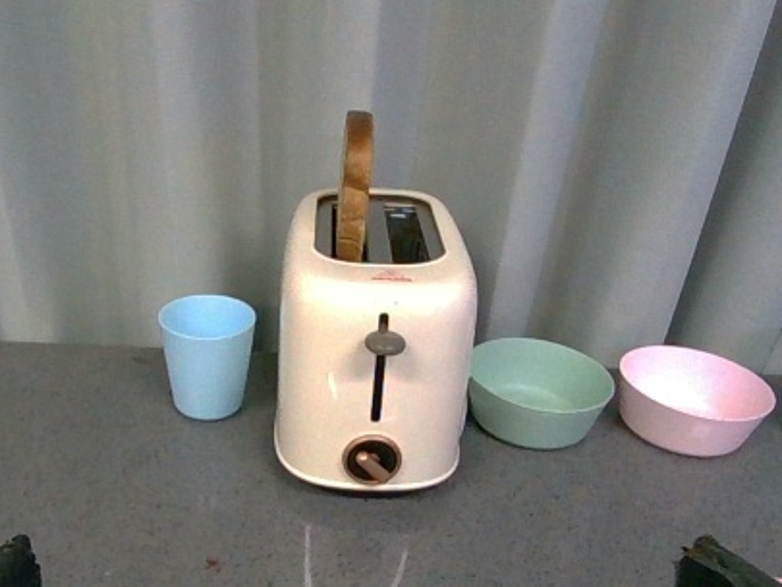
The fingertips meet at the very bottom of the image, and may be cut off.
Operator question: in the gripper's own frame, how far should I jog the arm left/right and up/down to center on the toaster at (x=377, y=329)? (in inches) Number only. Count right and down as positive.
+1.9, +5.1
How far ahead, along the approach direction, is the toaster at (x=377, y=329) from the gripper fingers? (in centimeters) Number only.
36.0
